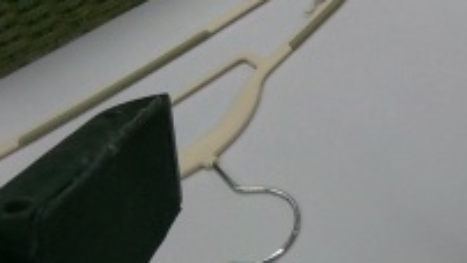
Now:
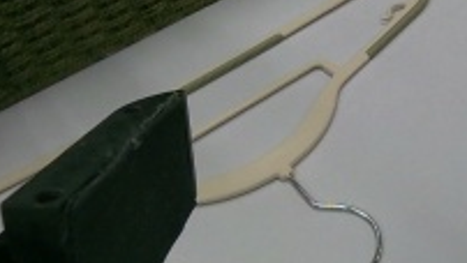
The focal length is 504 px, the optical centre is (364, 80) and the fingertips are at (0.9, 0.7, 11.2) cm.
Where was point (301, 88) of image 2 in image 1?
[226, 81]
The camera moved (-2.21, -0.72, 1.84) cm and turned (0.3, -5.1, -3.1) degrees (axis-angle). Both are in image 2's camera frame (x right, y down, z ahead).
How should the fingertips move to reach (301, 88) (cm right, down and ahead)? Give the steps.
Match in image 1: (226, 81)
Lens distortion: small
Without the rotation = (226, 81) rotated by (-0.3, 5.1, 3.1) degrees = (273, 77)
Parallax in x = 273 - 301 = -28 px
Pixels from centre = 273 - 364 = -91 px
Depth = (focal length * move right - pixels from centre * move ahead) / parallax = (504 * (-2.21) - (-91) * 1.84) / (-28) = (-1113.84 - (-167.44)) / (-28) = -946.4 / (-28) = 33.8 cm
Right of the camera = (x - centre x) * depth / focal length = (301 - 364) * 33.8 / 504 = -4.2 cm
Down from the camera = (y - centre y) * depth / focal length = (88 - 80) * 33.8 / 504 = 0.5 cm
Offset = (right, down, depth) - fingertips = (-4.2, 0.5, 33.8) - (0.9, 0.7, 11.2) = (-5.1, -0.2, 22.6) cm
Between the fingers? no
